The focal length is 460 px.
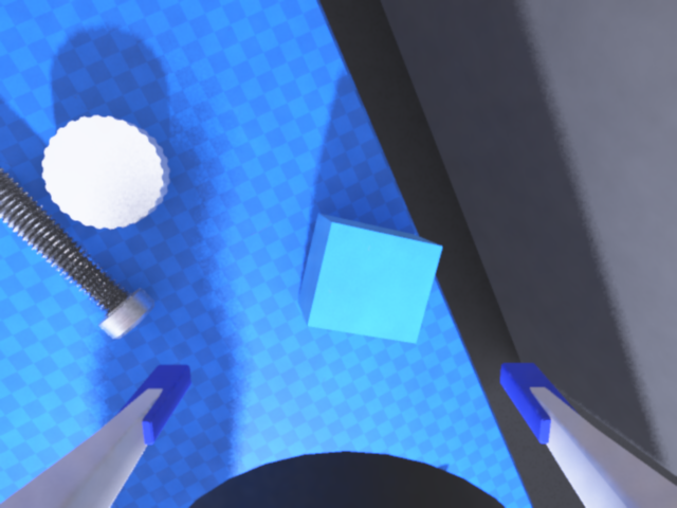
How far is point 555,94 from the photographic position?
520 millimetres

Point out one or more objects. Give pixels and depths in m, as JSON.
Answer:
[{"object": "bolt", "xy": [71, 259], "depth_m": 0.205}, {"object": "cap", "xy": [105, 171], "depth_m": 0.198}, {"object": "block", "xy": [367, 279], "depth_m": 0.214}]

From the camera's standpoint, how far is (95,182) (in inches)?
7.79

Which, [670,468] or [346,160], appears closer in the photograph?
[346,160]

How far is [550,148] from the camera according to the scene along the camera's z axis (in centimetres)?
57.5

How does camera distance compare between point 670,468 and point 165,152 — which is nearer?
point 165,152

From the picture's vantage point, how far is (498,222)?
80.3cm

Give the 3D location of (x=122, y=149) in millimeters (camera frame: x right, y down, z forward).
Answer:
(-93, -45, 198)

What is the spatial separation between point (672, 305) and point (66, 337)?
57.5 cm

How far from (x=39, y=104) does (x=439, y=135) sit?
0.74 m

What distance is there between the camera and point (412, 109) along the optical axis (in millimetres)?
866

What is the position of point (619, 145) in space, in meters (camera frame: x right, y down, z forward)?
(0.286, -0.110, 0.470)

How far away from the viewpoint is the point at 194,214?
22.9cm

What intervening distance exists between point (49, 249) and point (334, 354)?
0.488ft

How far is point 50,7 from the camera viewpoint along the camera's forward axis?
0.656 feet

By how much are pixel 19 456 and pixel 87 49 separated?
0.664 feet

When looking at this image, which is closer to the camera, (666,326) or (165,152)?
(165,152)

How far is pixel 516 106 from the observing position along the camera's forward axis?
597mm
